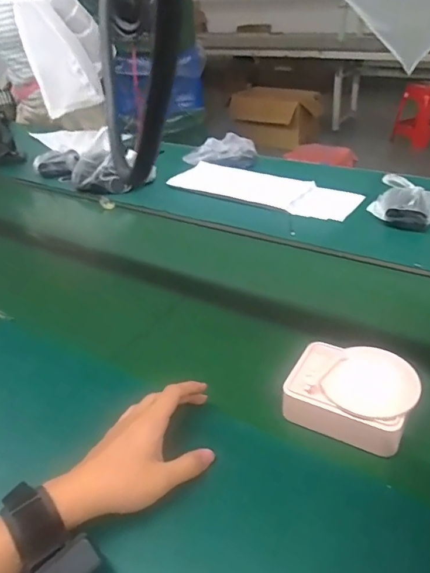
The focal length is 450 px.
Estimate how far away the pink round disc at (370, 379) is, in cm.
48.2
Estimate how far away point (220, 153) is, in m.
1.145
